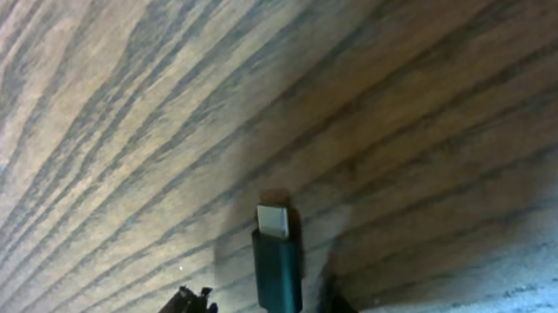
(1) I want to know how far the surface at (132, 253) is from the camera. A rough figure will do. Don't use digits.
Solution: five inches
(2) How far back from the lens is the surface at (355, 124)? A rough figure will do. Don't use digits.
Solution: three inches
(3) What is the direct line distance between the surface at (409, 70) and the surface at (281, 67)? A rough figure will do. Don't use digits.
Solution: one inch
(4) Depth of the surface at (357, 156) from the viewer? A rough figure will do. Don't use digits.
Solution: three inches
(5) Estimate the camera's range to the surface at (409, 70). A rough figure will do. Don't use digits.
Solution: three inches
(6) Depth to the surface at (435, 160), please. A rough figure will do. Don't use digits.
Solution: three inches
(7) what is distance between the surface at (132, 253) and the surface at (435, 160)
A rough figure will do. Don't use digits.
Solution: four inches
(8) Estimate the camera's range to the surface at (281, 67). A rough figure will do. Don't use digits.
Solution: three inches
